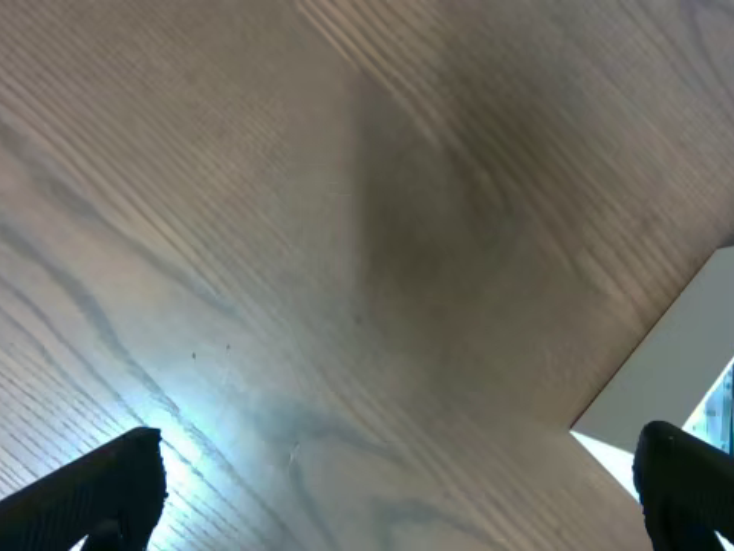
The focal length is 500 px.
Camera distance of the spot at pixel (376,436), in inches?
I'd estimate 13 in.
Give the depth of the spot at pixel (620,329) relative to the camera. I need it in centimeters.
It's 36 cm away.
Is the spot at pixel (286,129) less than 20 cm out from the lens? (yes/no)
no
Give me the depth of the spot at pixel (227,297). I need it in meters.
It's roughly 0.33 m from the lens.
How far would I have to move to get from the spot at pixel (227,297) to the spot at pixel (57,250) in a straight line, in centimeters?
roughly 11 cm
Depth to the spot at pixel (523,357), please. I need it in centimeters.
The depth is 35 cm.
